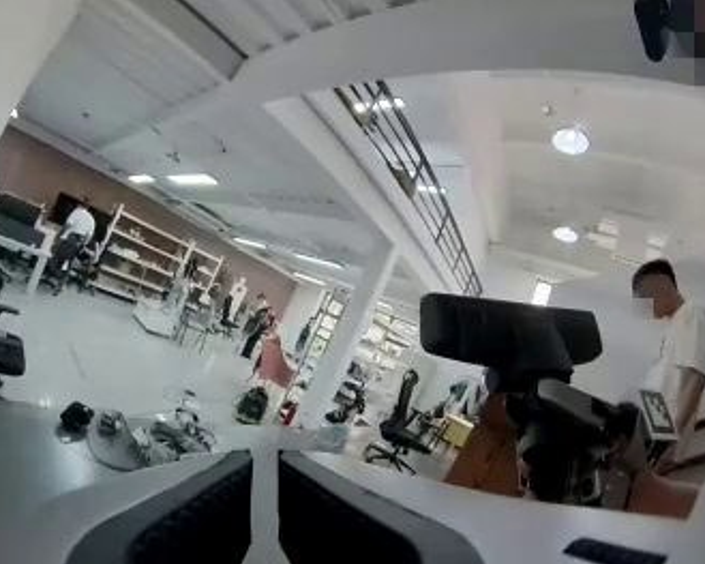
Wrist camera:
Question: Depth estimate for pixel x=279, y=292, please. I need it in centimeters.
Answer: 723.3 cm

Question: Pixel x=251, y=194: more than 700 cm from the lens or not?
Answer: Nope

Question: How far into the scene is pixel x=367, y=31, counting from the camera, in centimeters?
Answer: 137.1 cm

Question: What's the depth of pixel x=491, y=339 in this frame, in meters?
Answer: 0.345 m

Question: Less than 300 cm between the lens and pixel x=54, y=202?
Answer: Nope

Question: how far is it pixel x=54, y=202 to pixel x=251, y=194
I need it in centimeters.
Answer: 398.8 cm

